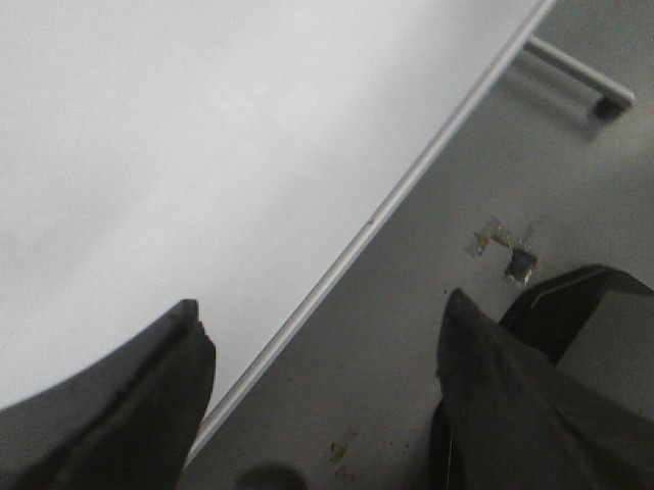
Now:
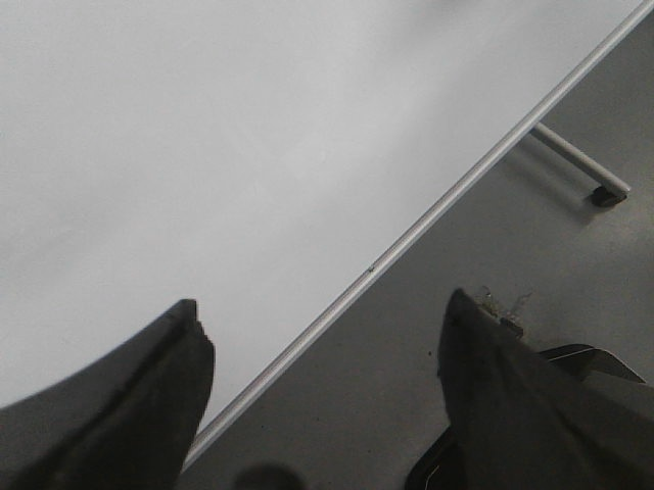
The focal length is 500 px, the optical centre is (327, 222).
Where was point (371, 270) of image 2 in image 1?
[371, 222]
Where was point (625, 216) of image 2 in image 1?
[632, 127]
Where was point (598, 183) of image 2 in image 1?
[600, 94]
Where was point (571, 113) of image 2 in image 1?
[567, 25]
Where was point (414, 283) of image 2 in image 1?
[422, 223]
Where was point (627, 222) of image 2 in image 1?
[634, 132]
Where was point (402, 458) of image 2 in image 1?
[428, 394]
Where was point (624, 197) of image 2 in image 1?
[630, 106]
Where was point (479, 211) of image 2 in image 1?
[481, 142]
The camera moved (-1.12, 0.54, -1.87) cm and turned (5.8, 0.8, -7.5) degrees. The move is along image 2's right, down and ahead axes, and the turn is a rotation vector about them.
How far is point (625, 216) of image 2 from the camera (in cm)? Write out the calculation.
Match in image 1: (632, 127)
Lens distortion: small
Without the rotation = (632, 127) rotated by (-5.8, -0.8, 7.5) degrees = (626, 218)
Shift in y = 218 - 216 = 2 px, too small to triangulate
Depth by eye ≈ 117.0 cm
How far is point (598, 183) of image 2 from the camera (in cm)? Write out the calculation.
Match in image 1: (600, 94)
Lens distortion: small
Without the rotation = (600, 94) rotated by (-5.8, -0.8, 7.5) degrees = (597, 182)
Shift in x = 597 - 598 = -1 px, too small to triangulate
Depth by eye ≈ 120.7 cm
